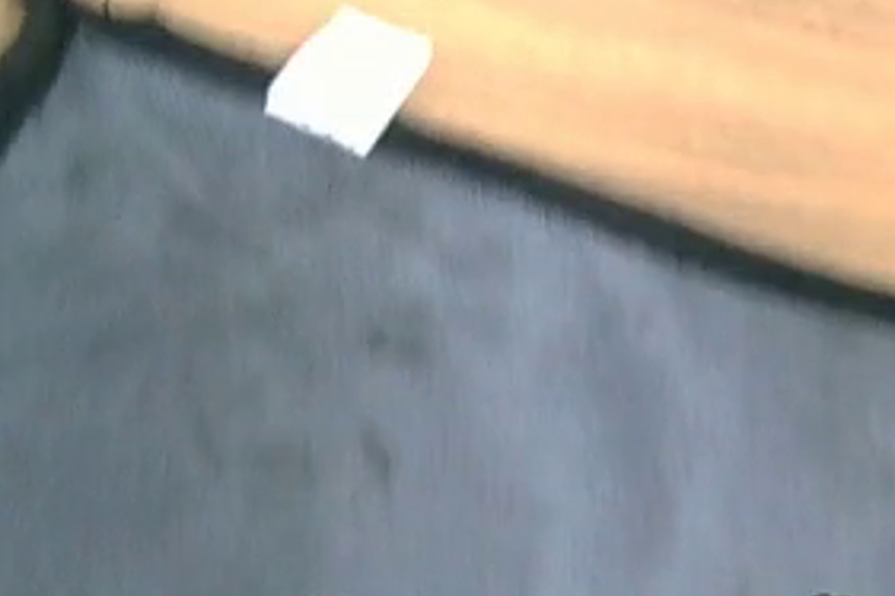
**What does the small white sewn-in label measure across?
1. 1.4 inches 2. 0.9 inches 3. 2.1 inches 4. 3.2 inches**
2.

